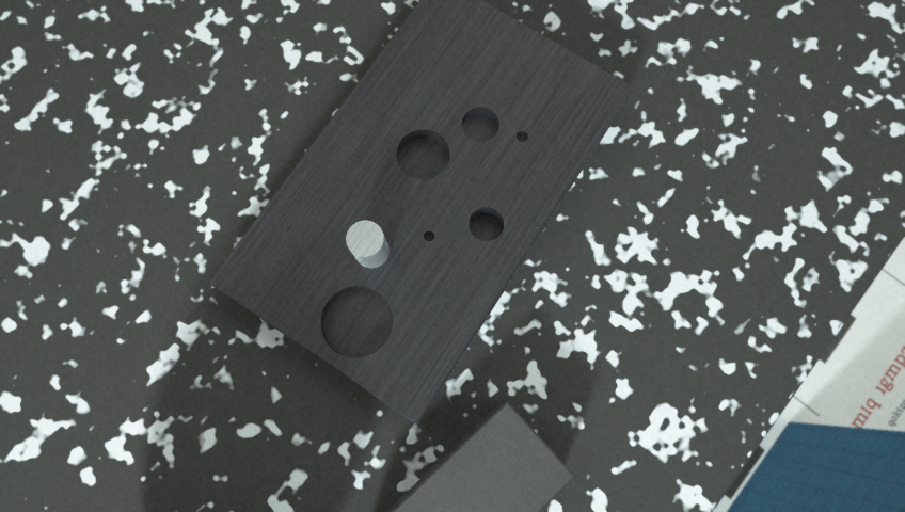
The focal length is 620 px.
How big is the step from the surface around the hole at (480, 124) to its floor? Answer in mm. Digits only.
7
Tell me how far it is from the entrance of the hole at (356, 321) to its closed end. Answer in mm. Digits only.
8
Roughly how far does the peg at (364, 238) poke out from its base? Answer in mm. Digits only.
23
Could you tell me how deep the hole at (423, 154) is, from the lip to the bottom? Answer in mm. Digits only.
10
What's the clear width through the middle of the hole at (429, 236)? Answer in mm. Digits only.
5
